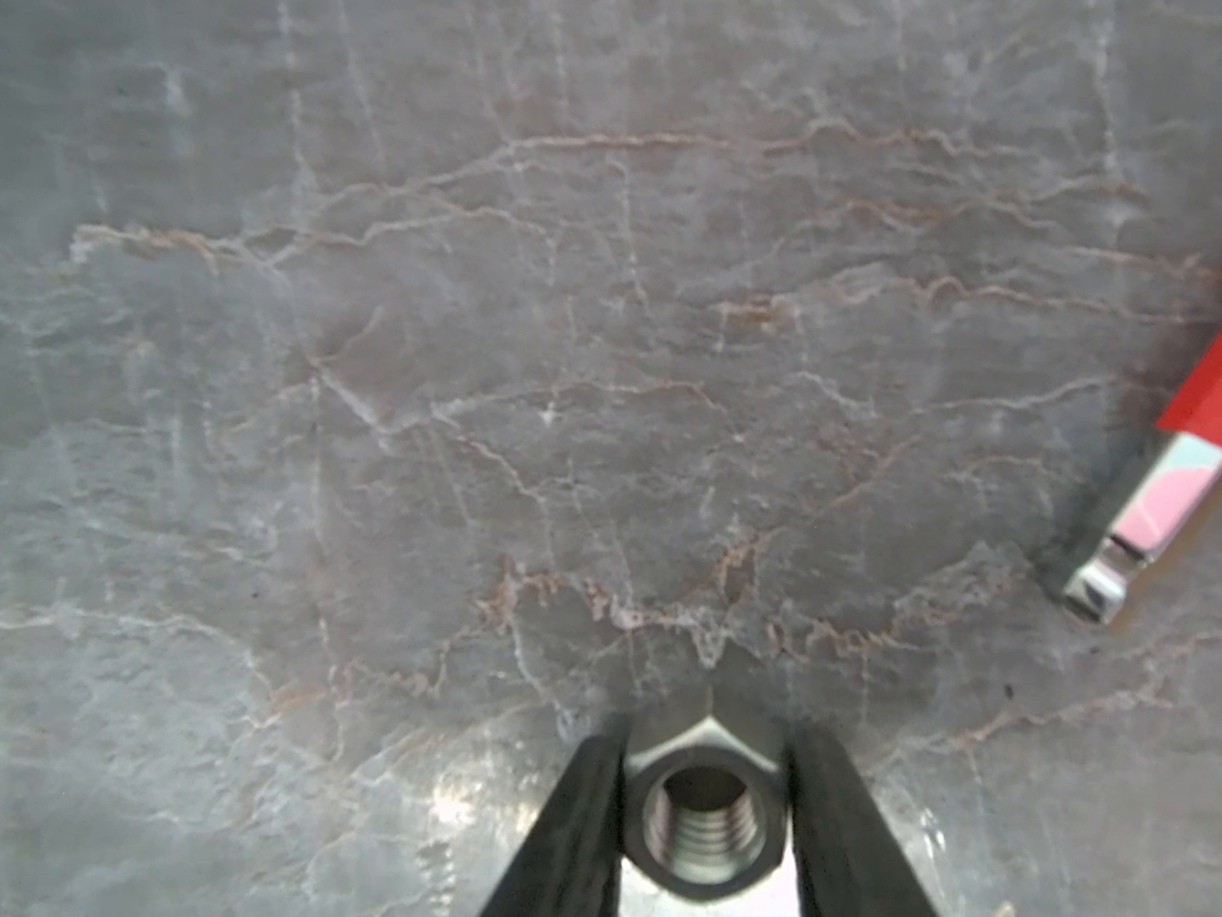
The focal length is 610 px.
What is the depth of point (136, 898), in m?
0.100
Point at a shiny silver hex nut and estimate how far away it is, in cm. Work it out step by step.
Pixel: (702, 815)
Edge pixels: (625, 794), (786, 794)
Size in pixels = 786 − 625 = 161 px
Physical size ≈ 2.2 cm
Distance = focal length × physical size / size in pixels = 610 × 2.2 / 161 = 8.3 cm
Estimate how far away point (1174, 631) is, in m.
0.092
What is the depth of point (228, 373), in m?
0.090
